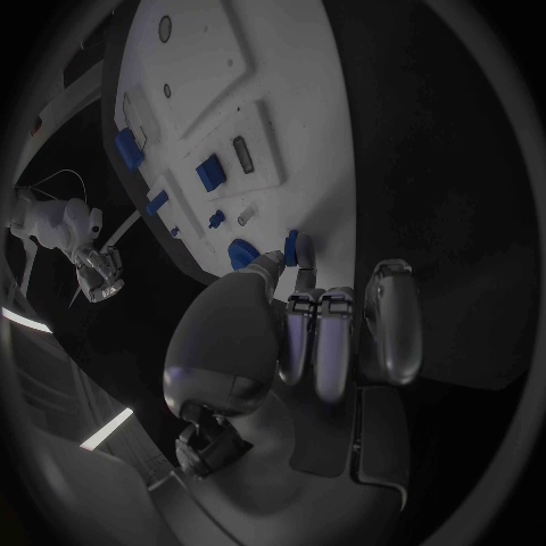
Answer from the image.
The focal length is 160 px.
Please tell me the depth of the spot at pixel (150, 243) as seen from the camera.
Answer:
~1.159 meters
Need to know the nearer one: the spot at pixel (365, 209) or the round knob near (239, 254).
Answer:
The spot at pixel (365, 209)
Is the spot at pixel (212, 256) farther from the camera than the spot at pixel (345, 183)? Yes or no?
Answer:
Yes
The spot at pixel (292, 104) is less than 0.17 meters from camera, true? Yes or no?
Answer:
Yes
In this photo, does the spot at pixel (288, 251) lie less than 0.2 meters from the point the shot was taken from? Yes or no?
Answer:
Yes
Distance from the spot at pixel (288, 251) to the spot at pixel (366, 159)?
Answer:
~0.082 meters
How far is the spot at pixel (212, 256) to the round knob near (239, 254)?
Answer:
~0.131 meters
